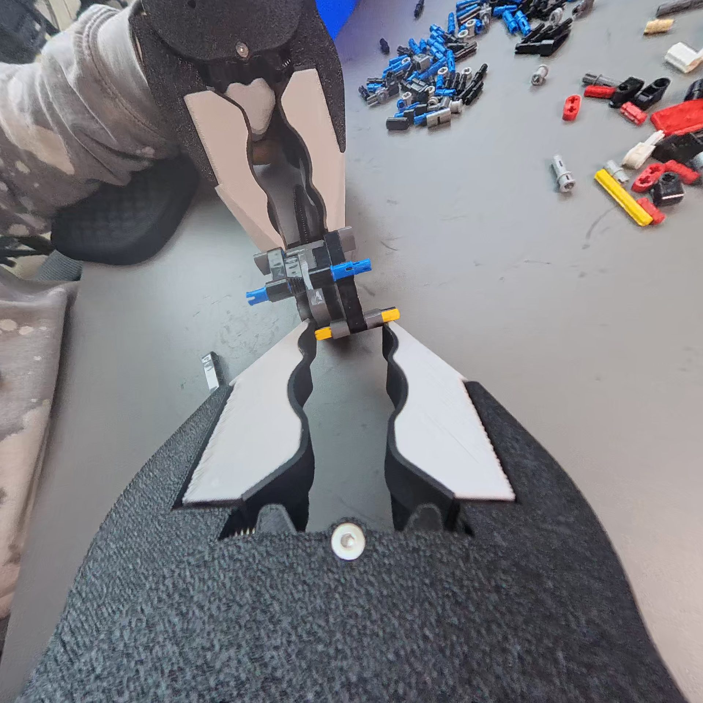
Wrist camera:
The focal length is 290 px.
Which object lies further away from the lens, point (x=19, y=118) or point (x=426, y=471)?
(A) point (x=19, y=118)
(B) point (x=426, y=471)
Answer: A
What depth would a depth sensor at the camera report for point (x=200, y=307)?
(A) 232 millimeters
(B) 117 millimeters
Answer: A
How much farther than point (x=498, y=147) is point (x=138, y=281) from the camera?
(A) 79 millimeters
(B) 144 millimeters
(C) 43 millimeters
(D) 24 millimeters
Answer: A
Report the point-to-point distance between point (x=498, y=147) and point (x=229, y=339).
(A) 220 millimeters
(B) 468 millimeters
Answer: A
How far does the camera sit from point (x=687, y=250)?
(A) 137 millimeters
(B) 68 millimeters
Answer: A
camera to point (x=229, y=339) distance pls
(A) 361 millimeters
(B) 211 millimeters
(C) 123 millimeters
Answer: B
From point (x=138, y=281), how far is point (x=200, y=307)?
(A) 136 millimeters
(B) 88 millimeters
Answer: B
